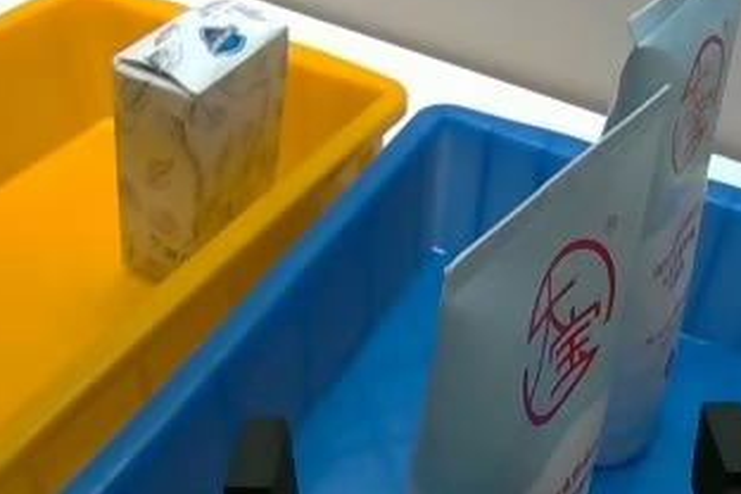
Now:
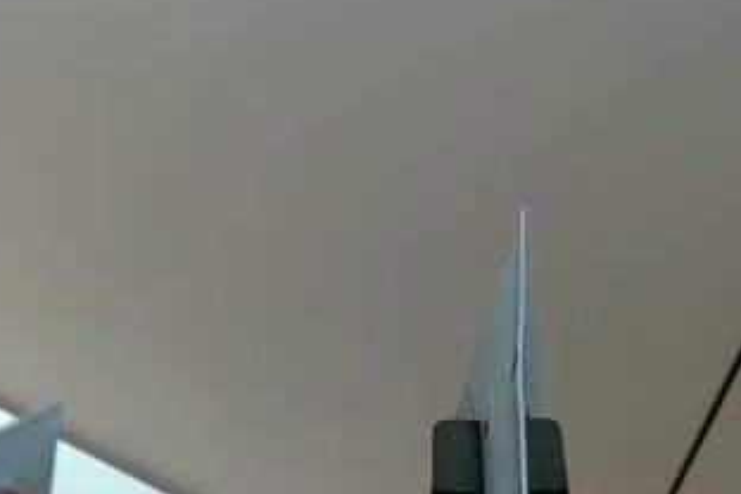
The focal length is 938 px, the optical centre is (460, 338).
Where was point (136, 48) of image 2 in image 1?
out of view
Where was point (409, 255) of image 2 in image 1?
out of view
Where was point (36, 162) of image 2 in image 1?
out of view
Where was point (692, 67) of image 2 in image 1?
out of view
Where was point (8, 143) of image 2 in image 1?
out of view
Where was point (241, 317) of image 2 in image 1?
out of view
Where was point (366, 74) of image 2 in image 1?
out of view
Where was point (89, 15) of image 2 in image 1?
out of view
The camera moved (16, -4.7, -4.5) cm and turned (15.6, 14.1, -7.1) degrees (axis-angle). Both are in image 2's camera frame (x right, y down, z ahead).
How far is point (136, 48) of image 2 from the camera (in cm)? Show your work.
In image 1: out of view, so can't triangulate
Depth ≈ 43.2 cm
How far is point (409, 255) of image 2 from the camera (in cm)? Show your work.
In image 1: out of view, so can't triangulate
Depth ≈ 42.4 cm
